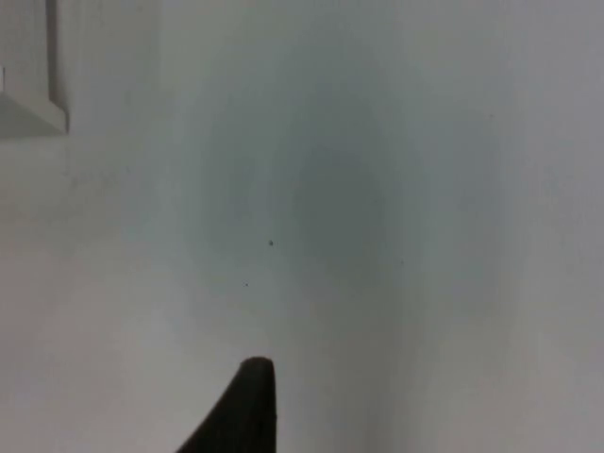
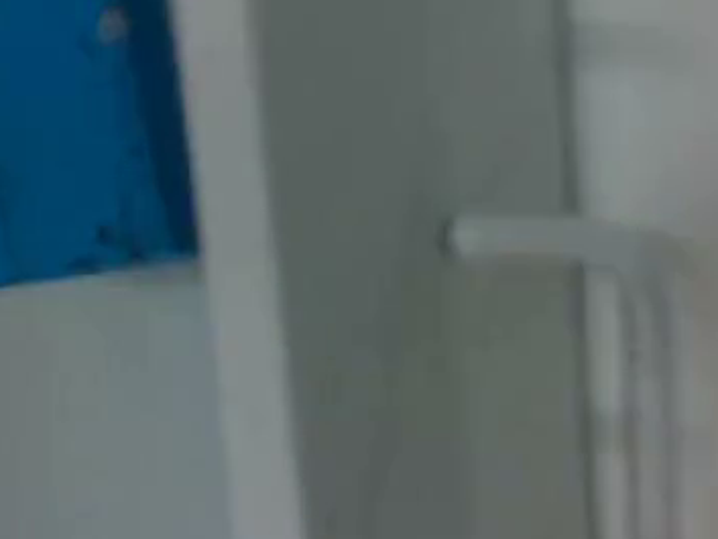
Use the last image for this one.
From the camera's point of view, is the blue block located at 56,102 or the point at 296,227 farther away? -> blue block located at 56,102
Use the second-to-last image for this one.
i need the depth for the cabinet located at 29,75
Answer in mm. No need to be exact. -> 295
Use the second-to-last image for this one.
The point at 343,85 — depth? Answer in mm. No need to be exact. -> 336
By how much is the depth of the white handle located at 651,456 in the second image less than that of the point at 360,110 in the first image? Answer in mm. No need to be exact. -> 132
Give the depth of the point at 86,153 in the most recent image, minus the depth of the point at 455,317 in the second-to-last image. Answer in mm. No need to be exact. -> -123
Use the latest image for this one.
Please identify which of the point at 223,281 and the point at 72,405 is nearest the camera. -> point at 223,281
